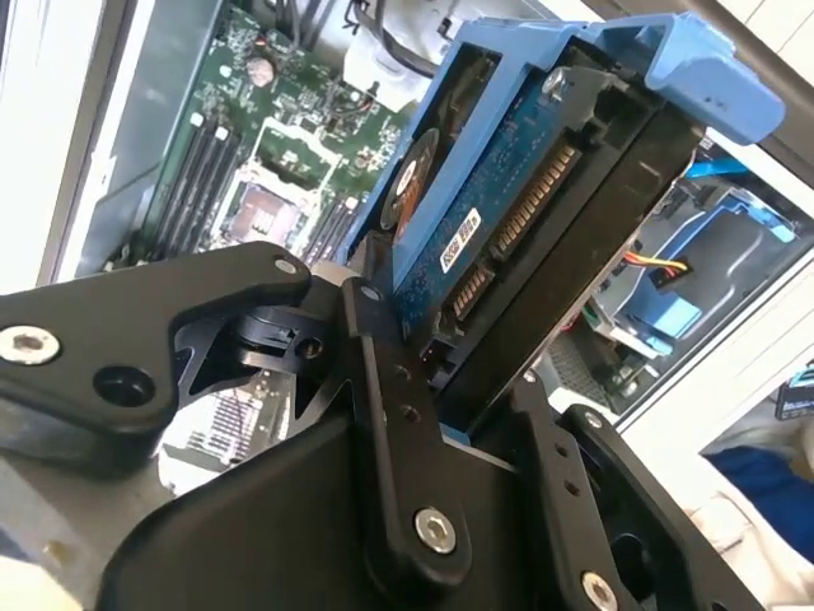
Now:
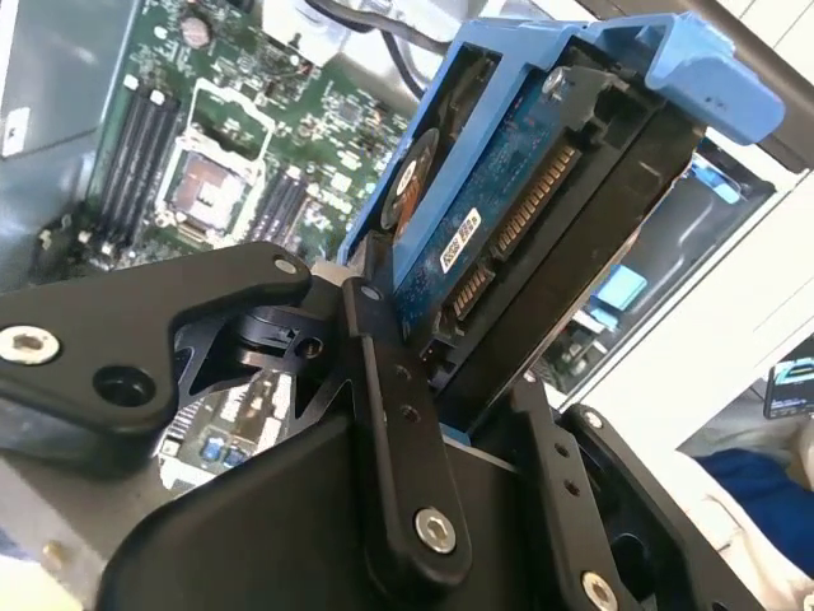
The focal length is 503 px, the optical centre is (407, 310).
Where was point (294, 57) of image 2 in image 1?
[354, 94]
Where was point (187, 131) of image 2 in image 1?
[248, 165]
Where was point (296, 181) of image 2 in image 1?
[351, 210]
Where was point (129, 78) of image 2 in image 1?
[195, 115]
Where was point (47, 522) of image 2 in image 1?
on the gripper
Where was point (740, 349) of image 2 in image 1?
[763, 359]
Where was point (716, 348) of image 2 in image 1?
[740, 359]
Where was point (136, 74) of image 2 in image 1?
[201, 111]
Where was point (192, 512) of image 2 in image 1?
on the gripper
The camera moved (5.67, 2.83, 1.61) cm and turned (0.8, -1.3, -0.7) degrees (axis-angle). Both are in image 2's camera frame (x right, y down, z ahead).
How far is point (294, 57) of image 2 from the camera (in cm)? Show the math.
In image 1: (354, 94)
Lens distortion: small
With the camera's turn undone = (354, 94) rotated by (-0.8, 1.3, 0.7) degrees = (368, 102)
Disparity in x = 368 - 294 = 74 px
Pixels from centre = 368 - 407 = -39 px
Depth = (focal length × move right - pixels from centre × move ahead) / disparity = (503 × 5.67 - (-39) × 1.61) / 74 = (2852.01 - (-62.79)) / 74 = 2914.8 / 74 = 39.4 cm
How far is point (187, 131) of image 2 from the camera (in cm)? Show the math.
In image 1: (248, 165)
Lens distortion: small
With the camera's turn undone = (248, 165) rotated by (-0.8, 1.3, 0.7) degrees = (263, 172)
Disparity in x = 263 - 187 = 76 px
Pixels from centre = 263 - 407 = -144 px
Depth = (focal length × move right - pixels from centre × move ahead) / disparity = (503 × 5.67 - (-144) × 1.61) / 76 = (2852.01 - (-231.84)) / 76 = 3083.85 / 76 = 40.6 cm
